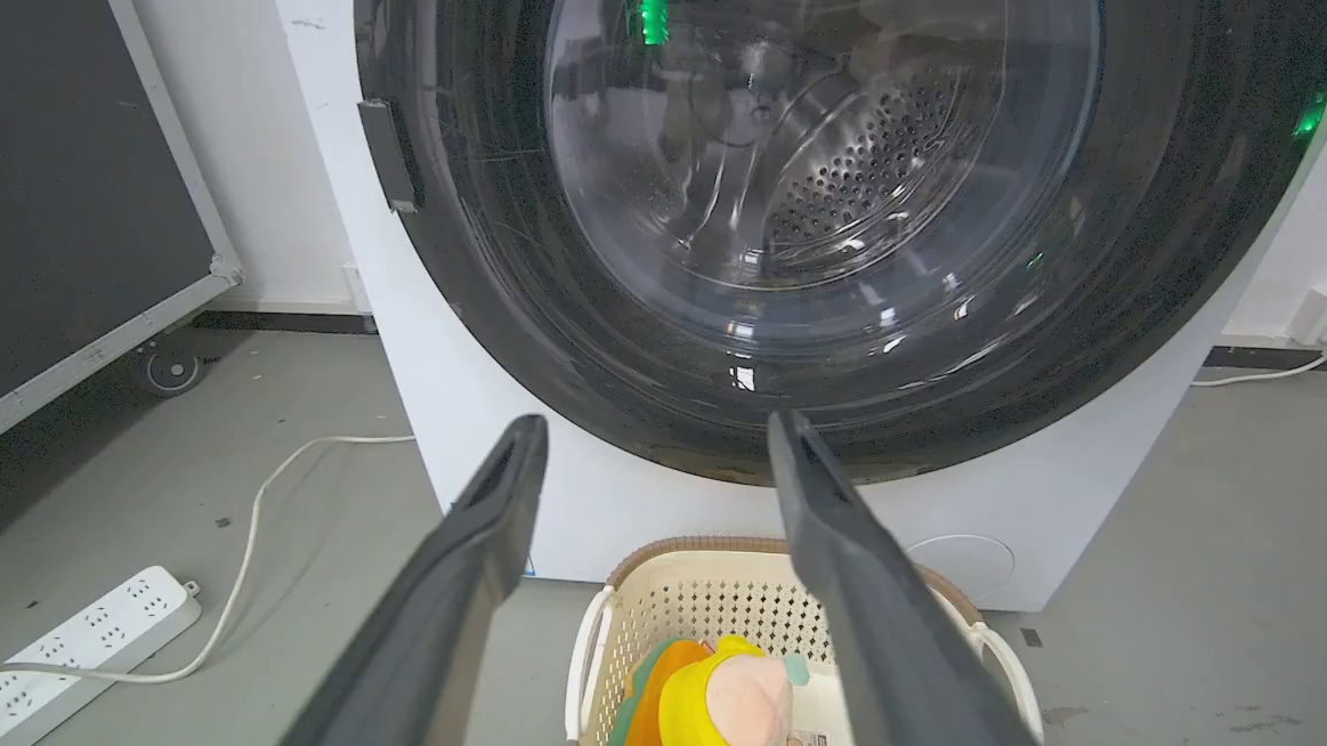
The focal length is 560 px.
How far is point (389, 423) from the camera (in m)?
0.887
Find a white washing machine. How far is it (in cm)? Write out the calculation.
Pixel: (888, 215)
Edge pixels: (372, 305), (1232, 305)
Span in pixels = 1232 - 372 = 860 px
Physical span ~ 59.6 cm
Distance = focal length * physical span / span in pixels = 560 * 59.6 / 860 = 38.8 cm
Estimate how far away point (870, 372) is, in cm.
38.0
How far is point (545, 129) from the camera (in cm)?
34.2
